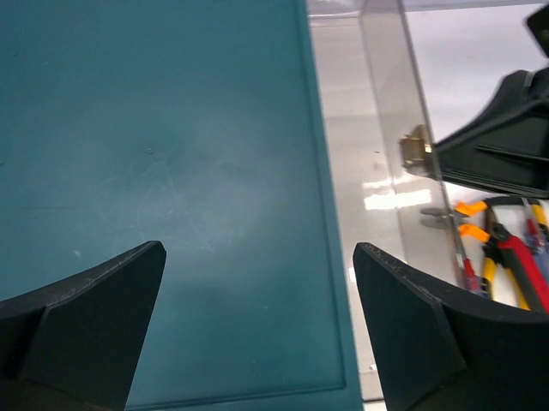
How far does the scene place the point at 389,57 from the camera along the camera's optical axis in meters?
0.51

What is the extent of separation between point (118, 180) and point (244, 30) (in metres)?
0.14

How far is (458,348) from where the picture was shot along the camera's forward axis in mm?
68

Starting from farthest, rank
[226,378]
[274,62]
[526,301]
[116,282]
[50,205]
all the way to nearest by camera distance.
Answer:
[526,301], [274,62], [50,205], [226,378], [116,282]

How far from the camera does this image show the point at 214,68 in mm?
230

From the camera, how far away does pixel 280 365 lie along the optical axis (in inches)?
7.23

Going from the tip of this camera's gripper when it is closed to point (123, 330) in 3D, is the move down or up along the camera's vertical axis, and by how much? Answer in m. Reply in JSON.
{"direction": "down", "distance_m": 0.023}

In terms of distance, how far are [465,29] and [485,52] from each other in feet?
0.16

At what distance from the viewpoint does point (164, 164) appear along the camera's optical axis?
21.2 cm

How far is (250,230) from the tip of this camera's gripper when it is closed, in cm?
5.4

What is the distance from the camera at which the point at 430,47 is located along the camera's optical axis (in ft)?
1.68

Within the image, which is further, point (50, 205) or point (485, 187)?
point (485, 187)

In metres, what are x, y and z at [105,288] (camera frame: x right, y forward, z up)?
(-0.048, 0.097, -0.023)

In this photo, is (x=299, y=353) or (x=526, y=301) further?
(x=526, y=301)

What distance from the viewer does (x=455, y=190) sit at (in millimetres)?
454

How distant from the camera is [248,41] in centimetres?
23.6

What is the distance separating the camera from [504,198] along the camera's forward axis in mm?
440

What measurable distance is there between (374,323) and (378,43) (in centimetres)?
50.8

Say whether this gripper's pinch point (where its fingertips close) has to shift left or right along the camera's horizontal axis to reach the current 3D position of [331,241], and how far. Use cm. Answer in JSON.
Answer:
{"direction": "right", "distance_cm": 4.2}

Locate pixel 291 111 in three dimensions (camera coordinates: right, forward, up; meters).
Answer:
(0.013, 0.223, 0.066)

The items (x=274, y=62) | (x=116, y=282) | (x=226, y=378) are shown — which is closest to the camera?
(x=116, y=282)

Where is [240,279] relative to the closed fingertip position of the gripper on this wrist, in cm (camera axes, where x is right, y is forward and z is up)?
(-1.2, 4.6, -2.3)

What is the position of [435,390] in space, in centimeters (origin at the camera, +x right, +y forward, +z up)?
(3.9, 7.8, -4.3)

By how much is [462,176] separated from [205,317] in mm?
201

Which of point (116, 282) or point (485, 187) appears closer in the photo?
point (116, 282)

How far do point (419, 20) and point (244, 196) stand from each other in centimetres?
50.1

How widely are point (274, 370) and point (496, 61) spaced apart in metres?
0.57
